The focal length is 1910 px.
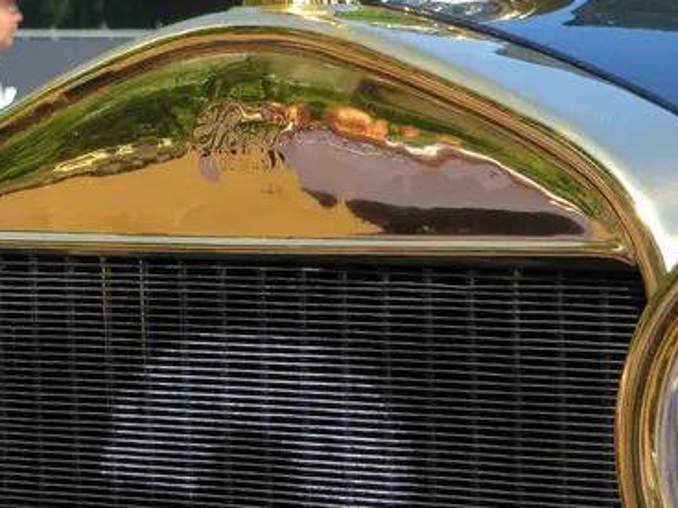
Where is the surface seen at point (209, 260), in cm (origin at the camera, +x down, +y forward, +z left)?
(1, 183, 13)

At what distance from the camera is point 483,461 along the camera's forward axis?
171 cm

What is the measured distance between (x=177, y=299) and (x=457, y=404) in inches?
12.3

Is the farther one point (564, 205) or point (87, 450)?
point (87, 450)

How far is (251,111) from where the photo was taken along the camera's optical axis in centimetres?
180

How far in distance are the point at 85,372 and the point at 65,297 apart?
0.08 metres

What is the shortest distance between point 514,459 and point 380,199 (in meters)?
0.26

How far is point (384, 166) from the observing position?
173 centimetres

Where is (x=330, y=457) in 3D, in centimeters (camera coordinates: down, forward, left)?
(19, 180, 1)

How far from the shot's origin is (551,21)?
1.93 m

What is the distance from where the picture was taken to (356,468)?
5.85ft

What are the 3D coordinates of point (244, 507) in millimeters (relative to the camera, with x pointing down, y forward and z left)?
(245, 1844, 92)

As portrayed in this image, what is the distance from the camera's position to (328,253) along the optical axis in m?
1.76

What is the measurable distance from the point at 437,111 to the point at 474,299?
0.57 ft

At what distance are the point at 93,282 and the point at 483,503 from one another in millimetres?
463

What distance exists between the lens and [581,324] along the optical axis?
1.65 metres

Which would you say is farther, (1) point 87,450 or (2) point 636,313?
(1) point 87,450

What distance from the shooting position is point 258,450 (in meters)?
1.83

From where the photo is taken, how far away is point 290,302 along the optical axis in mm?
1791

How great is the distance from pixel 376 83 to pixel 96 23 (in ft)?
56.1
